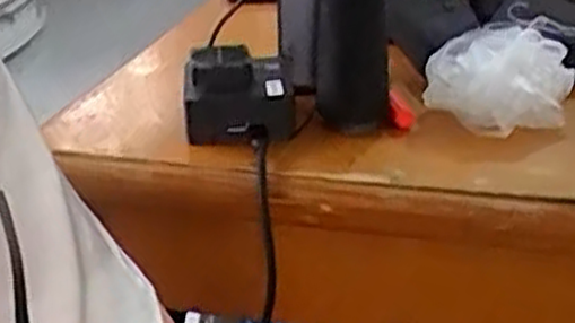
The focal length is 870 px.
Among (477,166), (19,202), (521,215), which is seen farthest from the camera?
(477,166)

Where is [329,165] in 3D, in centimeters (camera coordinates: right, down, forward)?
(2.6, 0.2, 54.0)

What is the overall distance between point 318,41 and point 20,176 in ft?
1.111

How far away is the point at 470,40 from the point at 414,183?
0.130 metres

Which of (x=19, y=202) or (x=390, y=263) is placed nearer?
(x=19, y=202)

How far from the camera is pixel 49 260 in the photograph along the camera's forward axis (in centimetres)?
28.0

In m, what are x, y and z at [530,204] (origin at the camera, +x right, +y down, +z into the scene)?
(0.135, 0.024, 0.483)

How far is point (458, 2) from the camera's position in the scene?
28.44 inches

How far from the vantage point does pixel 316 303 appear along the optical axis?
22.43 inches

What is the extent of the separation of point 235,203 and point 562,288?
20.0cm

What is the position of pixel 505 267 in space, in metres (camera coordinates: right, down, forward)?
(0.124, 0.060, 0.494)

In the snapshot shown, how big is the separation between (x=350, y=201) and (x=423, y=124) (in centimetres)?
10.0

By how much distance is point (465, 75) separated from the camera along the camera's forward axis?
557 mm

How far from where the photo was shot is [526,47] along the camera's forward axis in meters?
0.590

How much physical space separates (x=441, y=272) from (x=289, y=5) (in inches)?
8.63

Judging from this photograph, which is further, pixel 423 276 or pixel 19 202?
pixel 423 276

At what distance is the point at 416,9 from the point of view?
752 mm

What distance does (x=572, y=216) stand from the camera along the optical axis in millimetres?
476

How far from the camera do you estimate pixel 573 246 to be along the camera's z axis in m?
0.473

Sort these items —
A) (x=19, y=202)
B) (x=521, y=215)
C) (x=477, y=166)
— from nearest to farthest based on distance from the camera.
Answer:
(x=19, y=202) → (x=521, y=215) → (x=477, y=166)

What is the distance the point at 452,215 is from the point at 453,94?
103 mm

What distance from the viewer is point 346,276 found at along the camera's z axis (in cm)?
54.3

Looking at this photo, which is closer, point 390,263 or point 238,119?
point 390,263
